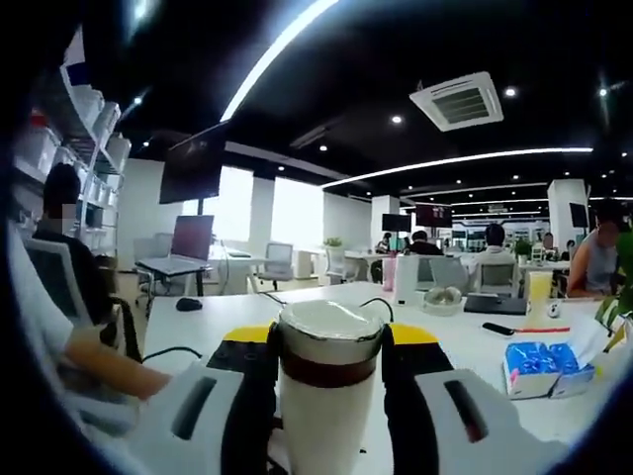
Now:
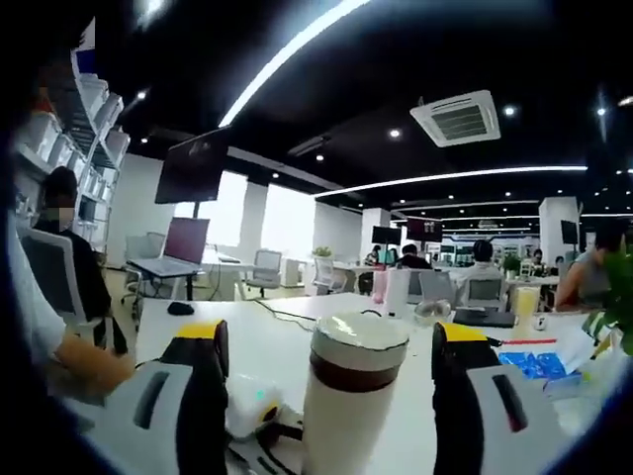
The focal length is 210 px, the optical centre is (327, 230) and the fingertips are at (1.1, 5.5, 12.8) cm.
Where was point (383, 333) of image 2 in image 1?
[355, 325]
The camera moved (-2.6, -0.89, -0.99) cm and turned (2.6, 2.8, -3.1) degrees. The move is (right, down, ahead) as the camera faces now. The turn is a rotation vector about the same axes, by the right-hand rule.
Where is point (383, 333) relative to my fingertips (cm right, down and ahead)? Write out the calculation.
Same point in image 1: (355, 325)
Lens distortion: too large to triangulate
Estimated depth ≈ 10.8 cm
Right of the camera ≈ 3.3 cm
Down from the camera ≈ 6.0 cm
From the fingertips = (right, down, depth) - fingertips = (3.3, 6.0, 10.8) - (1.1, 5.5, 12.8) = (2.2, 0.5, -2.0) cm
Would the fingertips close on that exact spot? maybe
